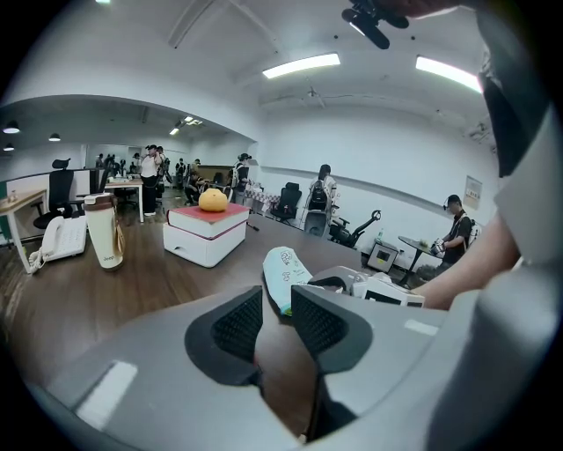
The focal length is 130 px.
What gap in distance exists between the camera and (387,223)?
7.523ft

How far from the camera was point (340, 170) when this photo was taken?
2.604m

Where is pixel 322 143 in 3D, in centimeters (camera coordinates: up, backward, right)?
(183.0, -268.3, 99.8)

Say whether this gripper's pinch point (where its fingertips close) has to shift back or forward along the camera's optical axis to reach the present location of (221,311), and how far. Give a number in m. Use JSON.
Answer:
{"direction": "back", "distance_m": 0.043}

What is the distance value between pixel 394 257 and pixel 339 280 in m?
2.608

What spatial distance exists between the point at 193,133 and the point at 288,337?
23.147 feet

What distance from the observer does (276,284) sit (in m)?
0.295

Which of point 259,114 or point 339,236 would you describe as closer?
point 339,236

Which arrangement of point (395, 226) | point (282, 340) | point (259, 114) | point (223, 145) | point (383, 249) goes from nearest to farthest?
point (282, 340) → point (383, 249) → point (395, 226) → point (259, 114) → point (223, 145)

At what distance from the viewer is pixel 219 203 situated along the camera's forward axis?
0.414 meters

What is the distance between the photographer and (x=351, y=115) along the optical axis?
2.223 metres

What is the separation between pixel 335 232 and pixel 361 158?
1669 mm

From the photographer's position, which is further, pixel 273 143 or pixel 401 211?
pixel 273 143

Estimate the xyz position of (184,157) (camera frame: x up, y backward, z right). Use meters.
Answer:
(2.917, -4.781, -4.170)

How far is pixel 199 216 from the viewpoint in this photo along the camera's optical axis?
326 mm

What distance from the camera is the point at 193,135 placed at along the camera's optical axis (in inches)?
181.57

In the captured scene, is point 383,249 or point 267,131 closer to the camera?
point 383,249

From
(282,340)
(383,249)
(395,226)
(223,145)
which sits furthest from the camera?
(223,145)

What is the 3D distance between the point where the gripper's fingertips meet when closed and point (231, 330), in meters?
0.058

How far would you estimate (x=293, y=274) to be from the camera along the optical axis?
1.017 ft

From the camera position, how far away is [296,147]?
9.834 feet

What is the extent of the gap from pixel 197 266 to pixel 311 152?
3233 mm

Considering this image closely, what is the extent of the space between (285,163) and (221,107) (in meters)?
2.016

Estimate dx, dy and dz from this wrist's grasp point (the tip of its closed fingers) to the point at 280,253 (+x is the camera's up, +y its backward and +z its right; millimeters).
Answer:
(-28, -244, -4)

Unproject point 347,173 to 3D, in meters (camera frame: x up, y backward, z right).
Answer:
(1.069, -2.549, 1.457)

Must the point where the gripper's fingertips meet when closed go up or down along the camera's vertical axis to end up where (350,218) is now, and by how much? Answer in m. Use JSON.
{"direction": "up", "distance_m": 0.146}

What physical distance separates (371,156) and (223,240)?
3107 millimetres
